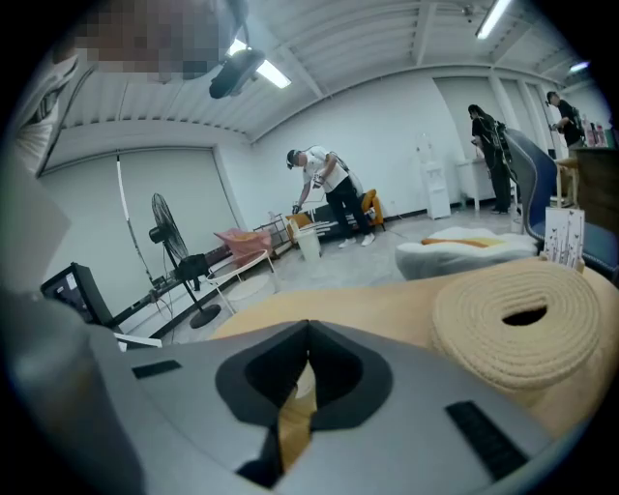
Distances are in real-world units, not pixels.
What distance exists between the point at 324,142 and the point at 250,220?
217.8cm

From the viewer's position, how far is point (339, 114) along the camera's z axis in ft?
7.250

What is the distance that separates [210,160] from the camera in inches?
90.07

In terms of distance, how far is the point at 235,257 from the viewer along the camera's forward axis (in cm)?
212.9

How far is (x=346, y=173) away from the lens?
1690 millimetres

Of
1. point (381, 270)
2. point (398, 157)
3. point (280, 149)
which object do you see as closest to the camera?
point (381, 270)

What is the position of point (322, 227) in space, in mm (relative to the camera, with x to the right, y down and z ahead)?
(199, -355, 2481)

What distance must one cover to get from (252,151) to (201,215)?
6.705ft

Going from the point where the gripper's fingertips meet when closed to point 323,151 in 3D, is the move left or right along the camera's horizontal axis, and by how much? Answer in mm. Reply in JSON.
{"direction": "right", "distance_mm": 156}

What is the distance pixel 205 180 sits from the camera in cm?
221.0

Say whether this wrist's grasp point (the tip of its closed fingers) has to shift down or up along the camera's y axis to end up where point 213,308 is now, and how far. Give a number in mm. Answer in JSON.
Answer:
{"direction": "down", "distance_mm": 665}

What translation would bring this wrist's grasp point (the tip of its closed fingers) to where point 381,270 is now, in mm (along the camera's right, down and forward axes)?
(640, 144, 1119)

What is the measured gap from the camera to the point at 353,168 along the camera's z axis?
2.558 m

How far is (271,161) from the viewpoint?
305.6cm

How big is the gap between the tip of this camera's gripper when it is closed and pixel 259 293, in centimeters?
123.1

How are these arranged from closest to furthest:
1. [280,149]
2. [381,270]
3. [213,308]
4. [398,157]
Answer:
1. [381,270]
2. [213,308]
3. [398,157]
4. [280,149]

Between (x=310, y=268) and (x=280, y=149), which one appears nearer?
(x=310, y=268)

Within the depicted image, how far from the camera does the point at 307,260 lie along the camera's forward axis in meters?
2.070

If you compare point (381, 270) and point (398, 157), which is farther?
point (398, 157)

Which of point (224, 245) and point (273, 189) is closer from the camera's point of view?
point (224, 245)

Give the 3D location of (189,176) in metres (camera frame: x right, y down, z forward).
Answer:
(-2.104, -1.243, 1.929)

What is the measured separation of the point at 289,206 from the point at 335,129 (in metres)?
1.923

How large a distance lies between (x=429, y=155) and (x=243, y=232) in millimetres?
3314

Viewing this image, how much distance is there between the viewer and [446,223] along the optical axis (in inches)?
62.53

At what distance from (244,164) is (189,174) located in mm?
1200

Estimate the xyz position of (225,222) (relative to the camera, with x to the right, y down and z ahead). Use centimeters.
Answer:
(-163.4, -48.9, 254.6)

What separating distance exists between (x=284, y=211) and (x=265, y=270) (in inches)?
65.96
